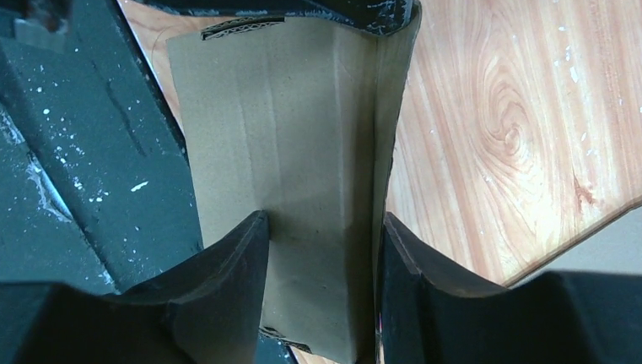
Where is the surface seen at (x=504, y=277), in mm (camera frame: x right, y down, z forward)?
(116, 60, 228)

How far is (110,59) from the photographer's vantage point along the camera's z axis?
6.46 inches

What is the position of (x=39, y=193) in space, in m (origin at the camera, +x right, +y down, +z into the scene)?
(-0.133, 0.006, 0.168)

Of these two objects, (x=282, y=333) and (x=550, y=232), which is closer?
(x=282, y=333)

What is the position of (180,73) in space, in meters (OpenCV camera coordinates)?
(-0.060, -0.046, 0.152)

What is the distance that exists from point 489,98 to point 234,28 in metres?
0.14

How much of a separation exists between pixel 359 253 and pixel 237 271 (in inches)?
2.45

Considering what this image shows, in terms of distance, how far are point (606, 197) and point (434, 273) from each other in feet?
0.69

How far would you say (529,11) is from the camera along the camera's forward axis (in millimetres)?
192

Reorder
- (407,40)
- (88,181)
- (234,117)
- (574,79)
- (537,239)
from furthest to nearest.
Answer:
1. (537,239)
2. (574,79)
3. (88,181)
4. (234,117)
5. (407,40)

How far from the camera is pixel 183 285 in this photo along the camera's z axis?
7.5cm

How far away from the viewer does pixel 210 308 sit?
2.51 inches

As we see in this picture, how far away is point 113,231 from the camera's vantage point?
0.591 feet

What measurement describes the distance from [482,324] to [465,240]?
0.19 meters

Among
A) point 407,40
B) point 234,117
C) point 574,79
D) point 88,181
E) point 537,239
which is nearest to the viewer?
point 407,40

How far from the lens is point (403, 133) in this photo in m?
0.20

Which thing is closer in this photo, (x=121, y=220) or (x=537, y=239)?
(x=121, y=220)

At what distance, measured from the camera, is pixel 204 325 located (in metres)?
0.07

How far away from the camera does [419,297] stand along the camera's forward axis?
0.06 metres

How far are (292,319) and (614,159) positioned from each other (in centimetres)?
21.7

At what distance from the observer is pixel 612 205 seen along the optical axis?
22.9 cm

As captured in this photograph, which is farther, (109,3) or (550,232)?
(550,232)

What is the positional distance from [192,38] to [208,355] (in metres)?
0.12
